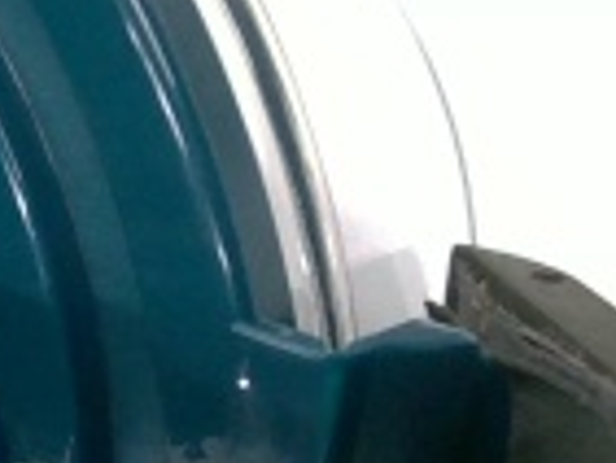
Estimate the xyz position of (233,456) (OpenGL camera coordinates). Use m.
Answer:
(-0.006, -0.017, -0.071)

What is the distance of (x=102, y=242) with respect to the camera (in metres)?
0.076

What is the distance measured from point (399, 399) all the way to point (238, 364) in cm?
1.2

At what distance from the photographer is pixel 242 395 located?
0.228ft

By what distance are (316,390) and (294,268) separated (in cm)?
1.1

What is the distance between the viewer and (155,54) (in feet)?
0.230

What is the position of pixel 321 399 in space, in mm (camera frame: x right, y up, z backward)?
(1, -11, -65)

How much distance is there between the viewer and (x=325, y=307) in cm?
7.6

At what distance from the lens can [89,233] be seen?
7.7 centimetres

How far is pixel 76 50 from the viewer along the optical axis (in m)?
0.074

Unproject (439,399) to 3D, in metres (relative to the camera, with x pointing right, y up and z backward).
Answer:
(0.009, -0.012, -0.074)

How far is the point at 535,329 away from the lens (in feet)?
0.285

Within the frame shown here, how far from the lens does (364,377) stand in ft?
0.219

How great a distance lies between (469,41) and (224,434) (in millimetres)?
151

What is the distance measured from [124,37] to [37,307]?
2.5cm

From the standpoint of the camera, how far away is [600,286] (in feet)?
0.587

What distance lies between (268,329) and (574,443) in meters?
0.027
